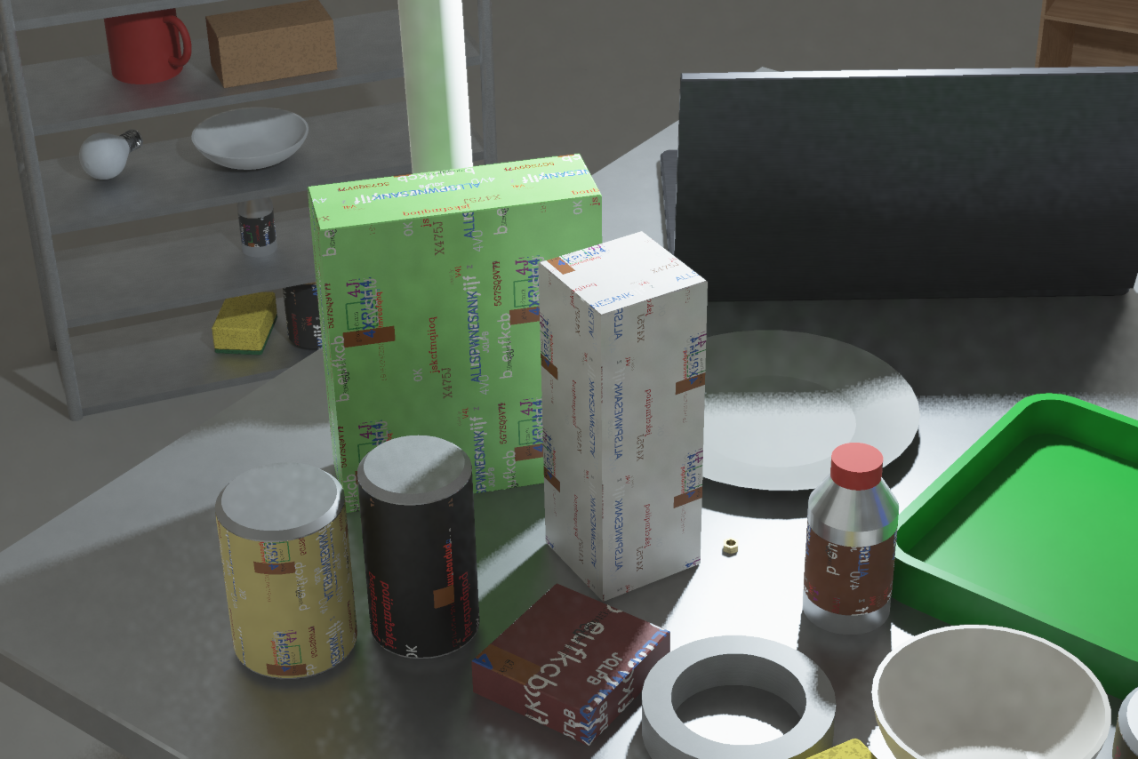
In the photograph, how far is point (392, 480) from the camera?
116.3cm

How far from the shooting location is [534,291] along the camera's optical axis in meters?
1.283

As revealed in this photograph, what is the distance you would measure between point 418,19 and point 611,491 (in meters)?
0.344

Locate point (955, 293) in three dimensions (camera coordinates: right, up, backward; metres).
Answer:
(0.293, 0.065, -1.554)

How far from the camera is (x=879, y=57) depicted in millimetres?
3529

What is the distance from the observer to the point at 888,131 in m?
1.426

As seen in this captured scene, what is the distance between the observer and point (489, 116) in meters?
2.604

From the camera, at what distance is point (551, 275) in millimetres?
1187

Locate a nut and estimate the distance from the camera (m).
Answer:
[731, 546], 1.297 m

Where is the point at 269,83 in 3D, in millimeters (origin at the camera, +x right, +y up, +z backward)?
(-366, 363, -2505)

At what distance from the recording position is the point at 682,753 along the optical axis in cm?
111.5

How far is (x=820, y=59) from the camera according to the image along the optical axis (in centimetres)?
352.7

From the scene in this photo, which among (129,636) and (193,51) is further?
(193,51)

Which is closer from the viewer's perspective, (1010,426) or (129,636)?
(129,636)

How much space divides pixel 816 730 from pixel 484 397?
1.063 ft

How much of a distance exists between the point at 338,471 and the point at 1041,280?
559 mm

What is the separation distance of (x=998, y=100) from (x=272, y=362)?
1491mm
